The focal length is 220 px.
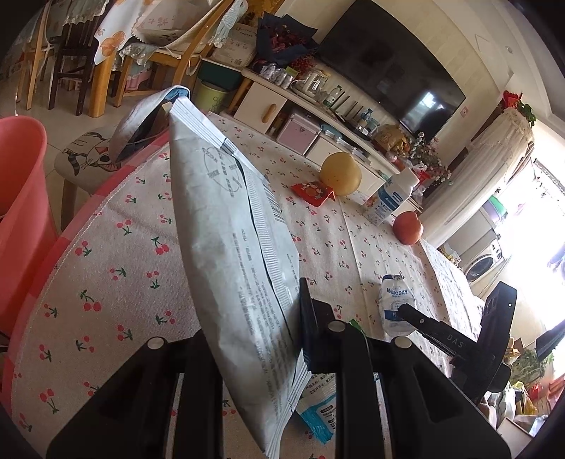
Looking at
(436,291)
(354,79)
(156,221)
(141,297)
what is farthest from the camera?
(354,79)

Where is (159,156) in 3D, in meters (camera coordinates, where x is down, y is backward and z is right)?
(-0.088, -0.220, -0.143)

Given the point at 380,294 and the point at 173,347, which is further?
the point at 380,294

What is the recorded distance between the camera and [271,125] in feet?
4.393

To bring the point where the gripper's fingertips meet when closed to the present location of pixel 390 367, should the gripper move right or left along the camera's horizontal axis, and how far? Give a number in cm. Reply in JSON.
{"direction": "right", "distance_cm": 4.1}

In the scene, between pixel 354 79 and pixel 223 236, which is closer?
pixel 223 236

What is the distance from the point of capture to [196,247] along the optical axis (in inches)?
2.49

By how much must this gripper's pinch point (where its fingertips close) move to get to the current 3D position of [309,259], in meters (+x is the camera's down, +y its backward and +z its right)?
(-0.002, -0.116, 0.035)

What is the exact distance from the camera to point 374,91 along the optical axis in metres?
1.280

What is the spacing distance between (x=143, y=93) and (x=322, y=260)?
68.95 inches

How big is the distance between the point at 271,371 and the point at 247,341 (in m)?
0.019

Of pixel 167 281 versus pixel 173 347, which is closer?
pixel 173 347

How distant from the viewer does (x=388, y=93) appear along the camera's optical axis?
126.4 cm

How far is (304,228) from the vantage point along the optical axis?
0.281 m

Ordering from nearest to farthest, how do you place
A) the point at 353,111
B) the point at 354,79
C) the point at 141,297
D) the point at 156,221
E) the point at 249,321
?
the point at 249,321
the point at 141,297
the point at 156,221
the point at 354,79
the point at 353,111

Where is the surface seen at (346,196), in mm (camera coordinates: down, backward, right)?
(-72, -437, 141)

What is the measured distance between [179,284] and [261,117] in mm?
1359

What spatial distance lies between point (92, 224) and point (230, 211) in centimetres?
14.4

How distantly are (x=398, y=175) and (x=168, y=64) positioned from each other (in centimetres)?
127.2

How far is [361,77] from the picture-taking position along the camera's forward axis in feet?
4.014

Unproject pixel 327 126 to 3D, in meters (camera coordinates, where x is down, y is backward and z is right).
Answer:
(-0.742, -1.387, 0.340)

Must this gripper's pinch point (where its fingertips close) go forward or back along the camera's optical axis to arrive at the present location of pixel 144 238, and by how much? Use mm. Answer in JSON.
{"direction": "forward", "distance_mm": 23}

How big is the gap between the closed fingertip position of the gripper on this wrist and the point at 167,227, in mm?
113

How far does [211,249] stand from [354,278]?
0.243 metres

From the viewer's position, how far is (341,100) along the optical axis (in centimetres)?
140.9

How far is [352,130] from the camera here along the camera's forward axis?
4.433 feet

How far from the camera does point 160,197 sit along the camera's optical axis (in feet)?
0.618
